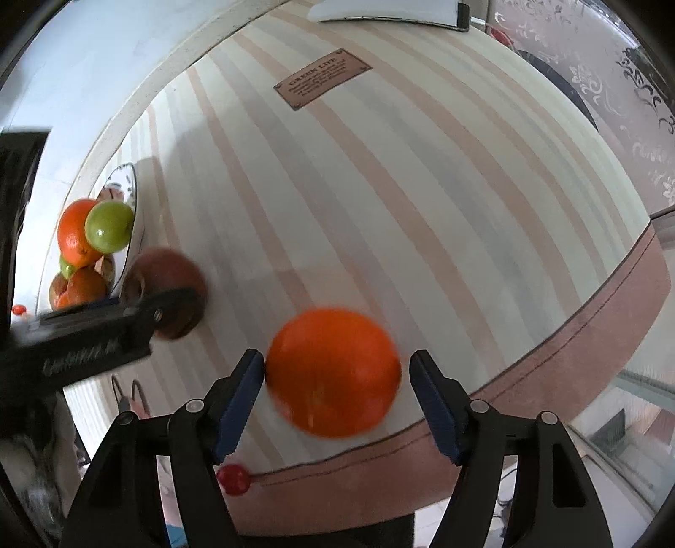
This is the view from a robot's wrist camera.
How far is the spot at (410, 287) from the spot at (370, 441)? In inches, please. Roughly is fine. Digits only.
4
So is the spot at (342, 225) further from the camera than 3 inches, would you say? True or false?
true
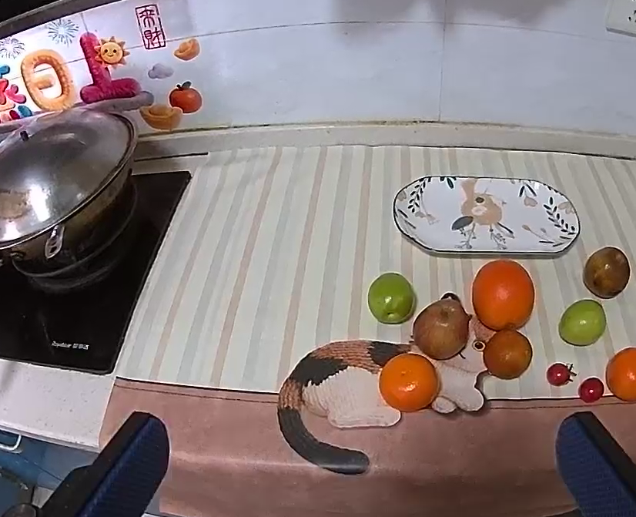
How far is the spot at (373, 387) from the spot at (518, 324)? In inches, please. Roughly is fine. Digits only.
7
So is the spot at (237, 470) further from the camera than 10 inches, would you say? True or false?
true
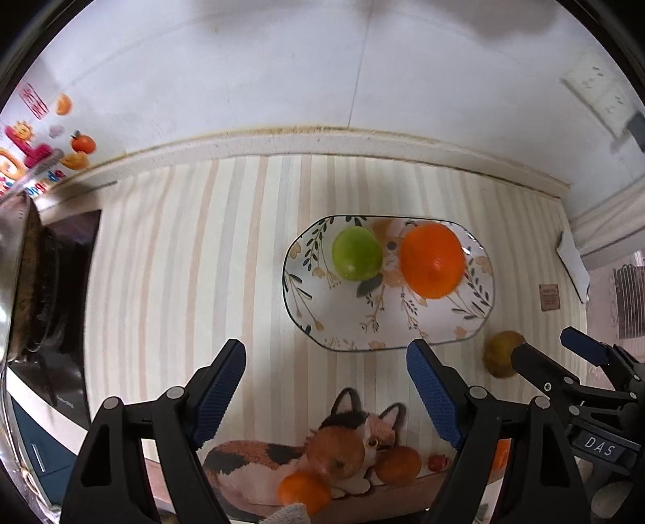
How far is the spot at (392, 71) from the spot at (305, 163)? In inches, please. Roughly is fine. Digits only.
7
So is the spot at (159, 96) further from the camera than 5 inches, would you say? True or false?
true
